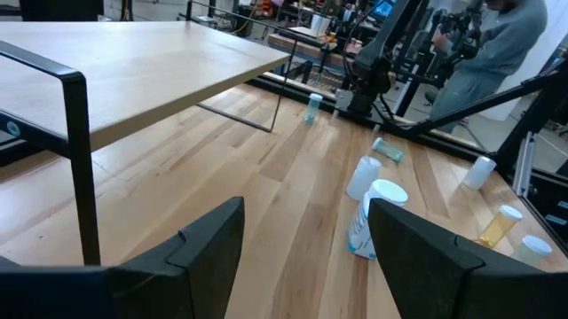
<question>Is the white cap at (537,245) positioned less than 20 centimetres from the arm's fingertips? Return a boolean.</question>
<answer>false</answer>
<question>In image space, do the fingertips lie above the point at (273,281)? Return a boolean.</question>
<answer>true</answer>
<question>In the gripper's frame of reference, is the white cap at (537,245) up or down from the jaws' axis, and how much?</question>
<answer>down: 15.0 centimetres</answer>
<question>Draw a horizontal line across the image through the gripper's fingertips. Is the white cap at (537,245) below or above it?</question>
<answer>below</answer>
